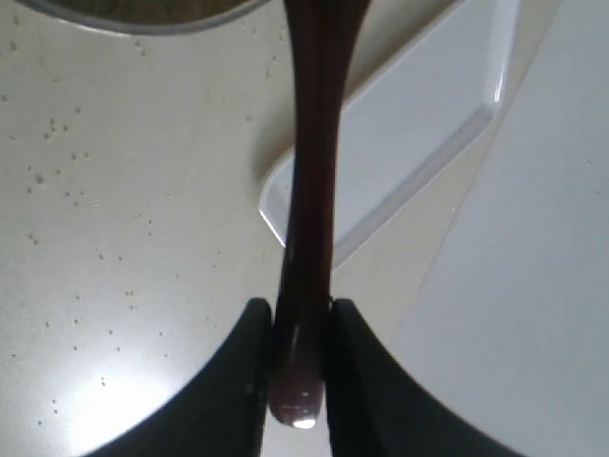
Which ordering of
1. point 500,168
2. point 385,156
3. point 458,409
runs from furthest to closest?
point 458,409, point 500,168, point 385,156

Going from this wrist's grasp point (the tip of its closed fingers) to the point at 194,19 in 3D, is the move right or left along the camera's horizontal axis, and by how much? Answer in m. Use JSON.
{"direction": "left", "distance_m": 0.031}

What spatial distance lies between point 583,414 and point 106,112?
2.174ft

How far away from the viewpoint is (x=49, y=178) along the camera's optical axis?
20.8 cm

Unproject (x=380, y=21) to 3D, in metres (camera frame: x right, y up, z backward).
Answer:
(0.048, 0.116, -0.292)

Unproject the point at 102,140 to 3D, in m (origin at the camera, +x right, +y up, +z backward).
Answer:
(-0.091, 0.031, -0.214)

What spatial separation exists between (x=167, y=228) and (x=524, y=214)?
44.6 cm

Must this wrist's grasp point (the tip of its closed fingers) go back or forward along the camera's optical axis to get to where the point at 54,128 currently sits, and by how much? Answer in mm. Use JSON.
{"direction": "forward", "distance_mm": 76}

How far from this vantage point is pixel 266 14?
233 mm

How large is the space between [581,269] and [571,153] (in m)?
0.134

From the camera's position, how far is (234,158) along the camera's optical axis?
280 millimetres

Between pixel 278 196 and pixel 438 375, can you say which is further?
pixel 438 375

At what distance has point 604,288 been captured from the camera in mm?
513

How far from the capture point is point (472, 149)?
53.5 centimetres

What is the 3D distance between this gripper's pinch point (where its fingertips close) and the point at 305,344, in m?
0.012

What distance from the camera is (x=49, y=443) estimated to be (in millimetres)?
333

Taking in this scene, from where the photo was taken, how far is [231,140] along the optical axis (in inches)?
10.59

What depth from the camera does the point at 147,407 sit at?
1.308ft

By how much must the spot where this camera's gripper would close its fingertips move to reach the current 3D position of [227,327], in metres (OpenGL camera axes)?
(-0.064, -0.070, -0.286)

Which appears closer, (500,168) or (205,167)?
(205,167)

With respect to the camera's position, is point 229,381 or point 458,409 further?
point 458,409

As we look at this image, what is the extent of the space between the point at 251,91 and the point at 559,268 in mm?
458

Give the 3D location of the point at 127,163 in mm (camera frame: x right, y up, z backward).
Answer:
(-86, 22, -231)

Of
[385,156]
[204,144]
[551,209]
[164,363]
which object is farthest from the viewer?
[551,209]

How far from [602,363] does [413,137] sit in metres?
0.372

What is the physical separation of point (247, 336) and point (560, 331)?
0.598 m

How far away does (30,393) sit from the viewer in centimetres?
28.8
